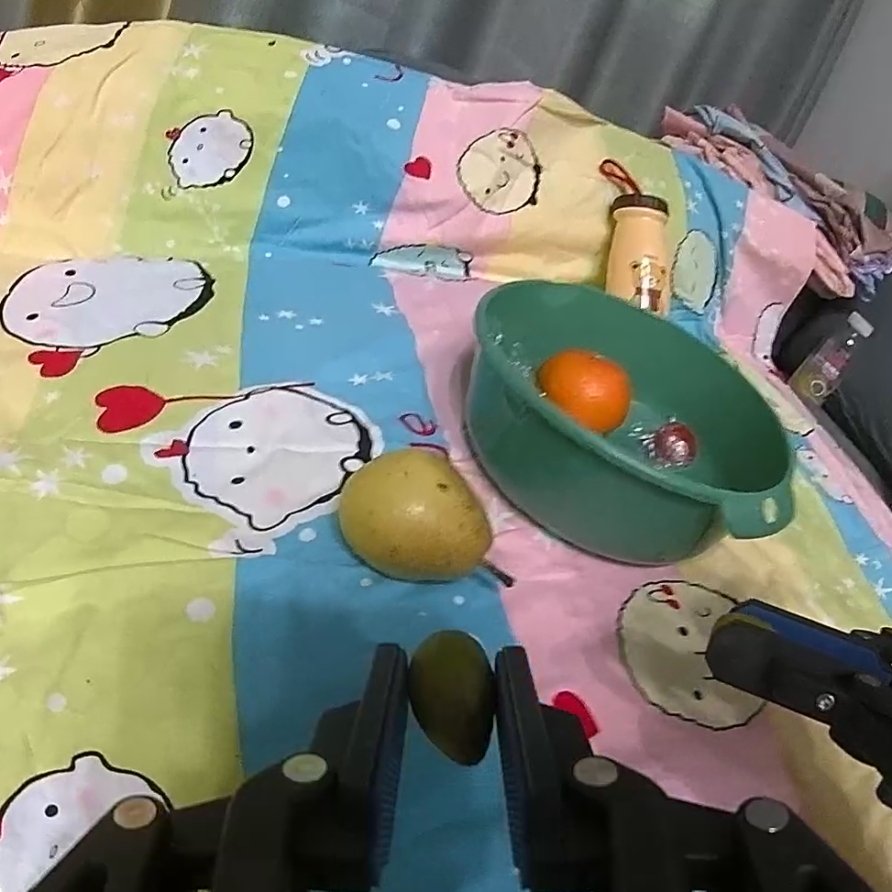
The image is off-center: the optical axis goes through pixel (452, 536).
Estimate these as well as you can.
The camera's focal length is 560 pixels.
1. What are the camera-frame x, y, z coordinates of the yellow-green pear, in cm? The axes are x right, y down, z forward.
-1.7, 0.2, 22.0
